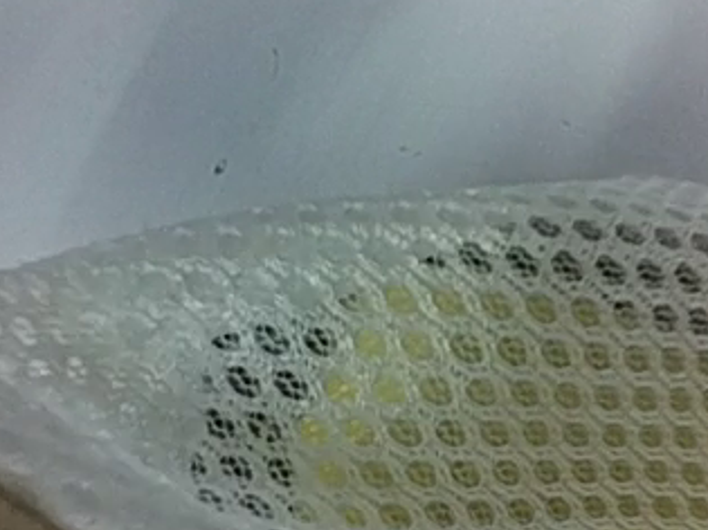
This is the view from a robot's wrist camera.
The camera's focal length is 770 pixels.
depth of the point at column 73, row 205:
27 centimeters
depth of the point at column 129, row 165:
26 centimeters
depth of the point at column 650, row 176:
19 centimeters
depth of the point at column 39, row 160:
28 centimeters
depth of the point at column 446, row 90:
22 centimeters
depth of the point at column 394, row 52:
23 centimeters
